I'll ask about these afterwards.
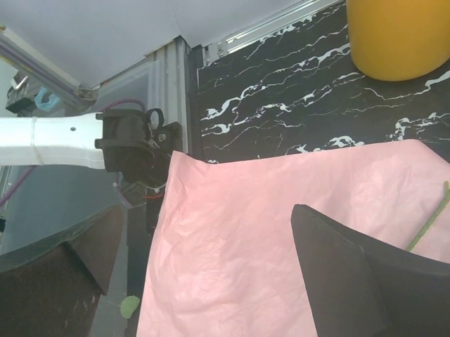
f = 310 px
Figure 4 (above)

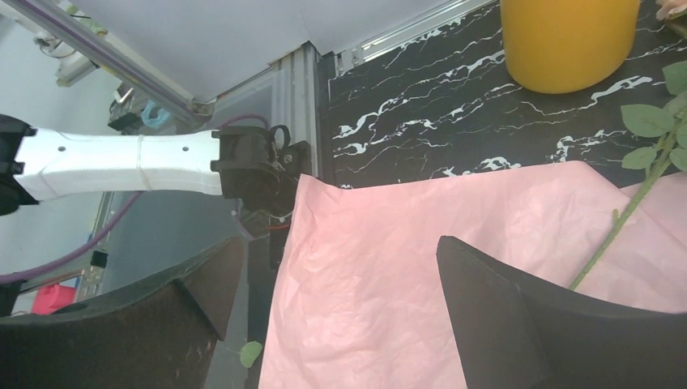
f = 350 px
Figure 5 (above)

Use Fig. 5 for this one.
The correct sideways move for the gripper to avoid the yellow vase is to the left.
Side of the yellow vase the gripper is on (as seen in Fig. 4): left
